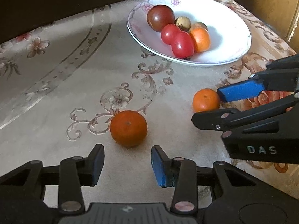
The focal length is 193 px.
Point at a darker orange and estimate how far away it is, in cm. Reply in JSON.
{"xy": [128, 128], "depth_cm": 17.1}
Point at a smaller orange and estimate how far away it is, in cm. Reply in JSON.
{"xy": [205, 99], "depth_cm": 18.4}
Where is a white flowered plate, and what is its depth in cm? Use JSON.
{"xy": [227, 35], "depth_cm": 25.6}
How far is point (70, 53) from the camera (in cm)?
27.3
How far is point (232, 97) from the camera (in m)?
0.179
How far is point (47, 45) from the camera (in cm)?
28.7
